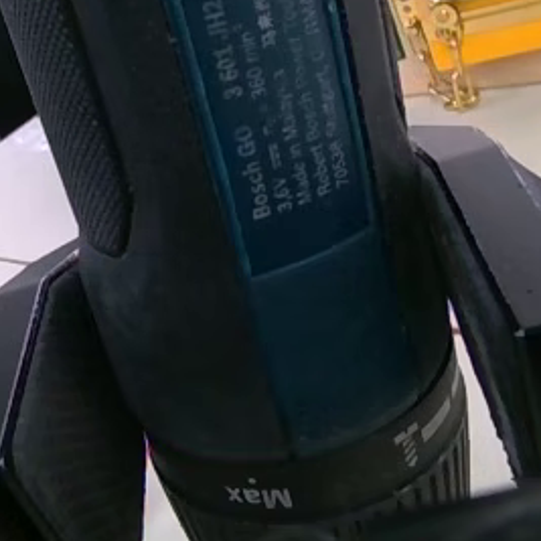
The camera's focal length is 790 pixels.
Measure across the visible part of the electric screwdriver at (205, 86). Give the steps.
True span: about 3.1 cm
Edges: (49, 137), (390, 27)
Span in pixels = sqrt((390 - 49)^2 + (137 - 27)^2) = 358 px
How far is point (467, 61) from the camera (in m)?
0.38
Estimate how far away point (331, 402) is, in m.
0.07
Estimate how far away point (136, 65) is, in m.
0.06
